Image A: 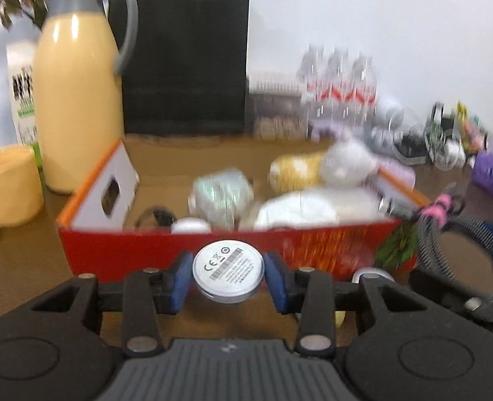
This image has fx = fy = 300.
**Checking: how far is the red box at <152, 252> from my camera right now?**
Approx. 7.9 in.

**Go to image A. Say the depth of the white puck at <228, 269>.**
Approx. 5.4 in.

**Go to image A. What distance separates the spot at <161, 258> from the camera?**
Approx. 8.1 in.

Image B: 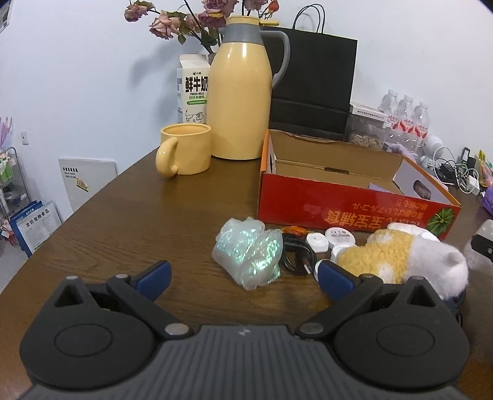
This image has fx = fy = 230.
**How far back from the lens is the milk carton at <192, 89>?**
Approx. 19.7 in.

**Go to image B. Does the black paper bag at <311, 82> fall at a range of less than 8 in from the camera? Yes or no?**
No.

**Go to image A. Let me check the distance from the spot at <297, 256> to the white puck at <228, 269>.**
Approx. 4.0 in.

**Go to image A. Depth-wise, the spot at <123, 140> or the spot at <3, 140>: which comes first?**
The spot at <123, 140>.

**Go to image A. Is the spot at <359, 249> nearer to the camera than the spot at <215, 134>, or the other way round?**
The spot at <359, 249>.

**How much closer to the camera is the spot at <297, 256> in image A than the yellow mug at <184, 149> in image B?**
6.1 in.

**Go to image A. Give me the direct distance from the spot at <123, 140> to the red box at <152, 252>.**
Approx. 9.3 in.

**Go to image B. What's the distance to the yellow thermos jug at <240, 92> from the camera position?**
Approx. 16.1 in.

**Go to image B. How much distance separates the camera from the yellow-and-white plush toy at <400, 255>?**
Approx. 6.7 in.

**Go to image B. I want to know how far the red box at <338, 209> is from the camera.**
Approx. 10.8 in.

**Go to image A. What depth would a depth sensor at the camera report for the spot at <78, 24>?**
Approx. 11.5 in.

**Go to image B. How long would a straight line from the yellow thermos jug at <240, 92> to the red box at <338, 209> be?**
Approx. 11.5 in.

